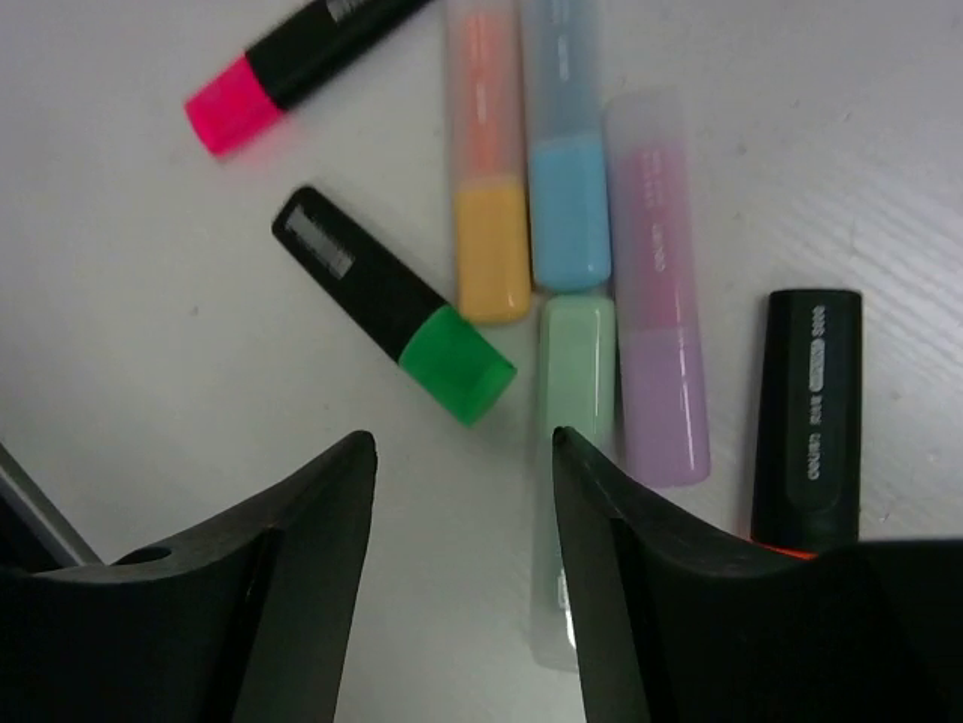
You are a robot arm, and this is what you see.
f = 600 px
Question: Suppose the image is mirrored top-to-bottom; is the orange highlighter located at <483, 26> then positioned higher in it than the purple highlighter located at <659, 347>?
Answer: no

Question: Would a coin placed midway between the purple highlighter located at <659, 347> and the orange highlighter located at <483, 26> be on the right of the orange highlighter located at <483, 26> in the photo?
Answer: yes

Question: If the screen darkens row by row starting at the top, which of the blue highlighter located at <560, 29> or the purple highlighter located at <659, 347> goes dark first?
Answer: the blue highlighter

